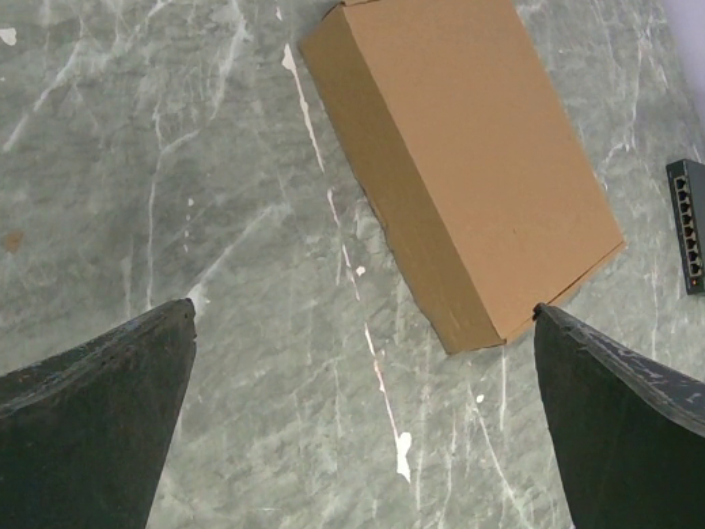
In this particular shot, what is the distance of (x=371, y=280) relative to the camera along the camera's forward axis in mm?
432

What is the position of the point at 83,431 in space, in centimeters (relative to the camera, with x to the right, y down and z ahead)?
(-4.4, 2.7, 9.8)

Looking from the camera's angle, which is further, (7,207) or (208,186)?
(208,186)

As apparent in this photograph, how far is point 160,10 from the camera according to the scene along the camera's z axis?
0.388 meters

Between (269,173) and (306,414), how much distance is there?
163mm

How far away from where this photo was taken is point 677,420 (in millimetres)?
76

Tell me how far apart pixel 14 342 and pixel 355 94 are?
0.257 meters

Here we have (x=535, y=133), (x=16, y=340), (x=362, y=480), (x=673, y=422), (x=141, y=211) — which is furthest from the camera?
(x=535, y=133)

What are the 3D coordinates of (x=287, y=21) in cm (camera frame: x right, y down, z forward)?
(-4.9, -18.3, 43.9)

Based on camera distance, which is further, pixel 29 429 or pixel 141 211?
pixel 141 211

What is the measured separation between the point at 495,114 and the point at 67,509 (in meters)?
0.413

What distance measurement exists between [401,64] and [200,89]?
138mm

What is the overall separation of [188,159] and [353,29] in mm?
140

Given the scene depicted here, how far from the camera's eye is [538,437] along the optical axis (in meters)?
0.486

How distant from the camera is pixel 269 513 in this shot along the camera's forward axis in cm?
36.2

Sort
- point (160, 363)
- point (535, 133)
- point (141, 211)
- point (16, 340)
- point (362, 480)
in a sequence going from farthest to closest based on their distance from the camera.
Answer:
point (535, 133) > point (362, 480) > point (141, 211) > point (16, 340) > point (160, 363)

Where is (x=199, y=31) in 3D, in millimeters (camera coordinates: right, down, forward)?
(-104, -158, 400)

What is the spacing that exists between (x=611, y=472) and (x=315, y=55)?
385 millimetres

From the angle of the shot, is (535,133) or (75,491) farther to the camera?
(535,133)

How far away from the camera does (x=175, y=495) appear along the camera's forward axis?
13.28 inches

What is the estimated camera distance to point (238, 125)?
40.1 cm

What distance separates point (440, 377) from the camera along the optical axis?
44.7cm

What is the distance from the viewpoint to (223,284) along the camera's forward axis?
0.375 meters
